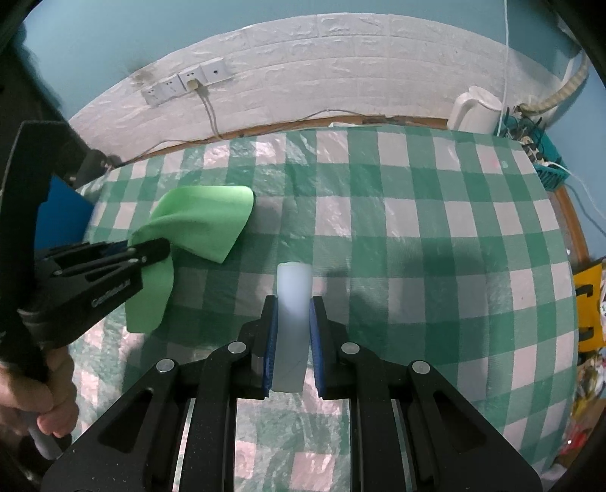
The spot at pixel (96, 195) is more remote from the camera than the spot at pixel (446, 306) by 9.9 cm.
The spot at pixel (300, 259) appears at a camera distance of 18.5 cm.
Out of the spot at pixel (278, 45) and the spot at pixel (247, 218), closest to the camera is the spot at pixel (247, 218).
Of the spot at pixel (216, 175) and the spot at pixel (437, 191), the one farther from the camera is the spot at pixel (216, 175).
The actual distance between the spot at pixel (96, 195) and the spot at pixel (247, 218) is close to 26.1 cm.
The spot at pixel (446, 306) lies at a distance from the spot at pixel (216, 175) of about 24.0 cm.
